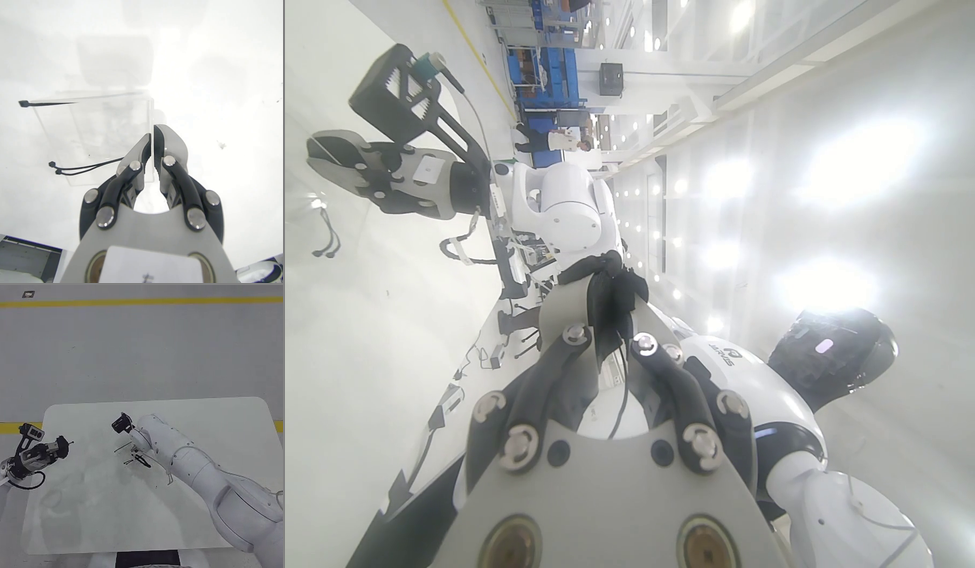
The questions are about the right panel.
nearer to lens (the surface at (858, 232) / the white table located at (366, 335)): the white table located at (366, 335)
Euclidean the surface at (820, 78)–the white table located at (366, 335): 12 ft
measured depth of the surface at (893, 465): 8 ft
range to the surface at (878, 146): 6 ft
the surface at (579, 72) rearward offset from the surface at (583, 294): 13 ft
the surface at (718, 290) depth from viewpoint: 15 ft
camera range to the surface at (820, 78): 8 ft
the surface at (579, 72) to the surface at (858, 232) dist: 15 ft
